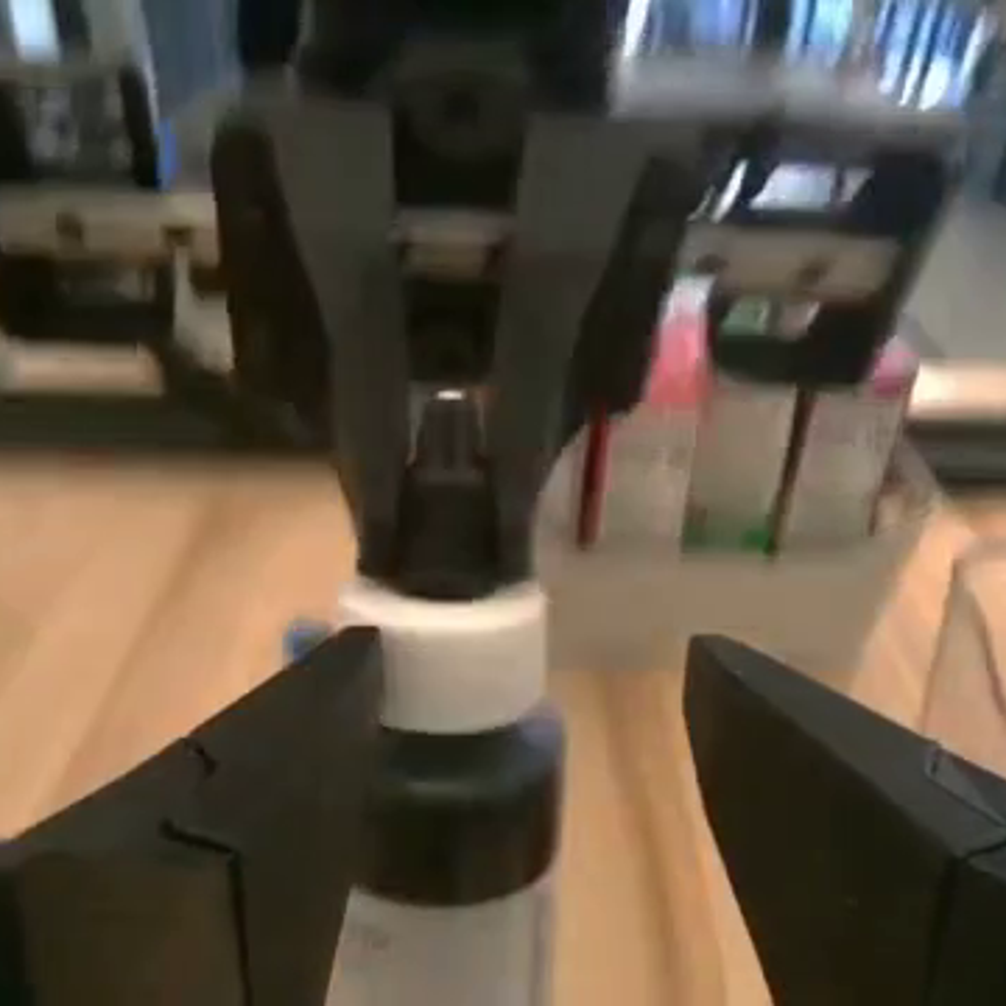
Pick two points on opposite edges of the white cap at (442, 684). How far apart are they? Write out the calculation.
Real span ~ 1.6 cm
Edges: (442, 733), (444, 602)
Apparent span = sqrt((444 - 442)**2 + (733 - 602)**2) = 131 px
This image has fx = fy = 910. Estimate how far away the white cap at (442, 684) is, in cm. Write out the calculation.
Distance = focal length * real span / apparent span = 910 * 1.6 / 131 = 11.1 cm
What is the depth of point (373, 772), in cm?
10.6
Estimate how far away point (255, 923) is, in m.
0.063
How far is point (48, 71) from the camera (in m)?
0.153
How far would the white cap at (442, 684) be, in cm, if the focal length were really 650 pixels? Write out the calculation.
Distance = focal length * real span / apparent span = 650 * 1.6 / 131 = 7.9 cm
